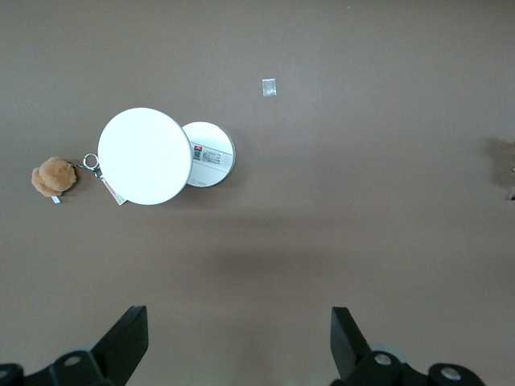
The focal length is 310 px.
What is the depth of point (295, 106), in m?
0.572
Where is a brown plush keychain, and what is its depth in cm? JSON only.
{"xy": [54, 177], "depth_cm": 57.5}
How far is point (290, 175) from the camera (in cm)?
59.3
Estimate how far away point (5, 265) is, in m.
0.648
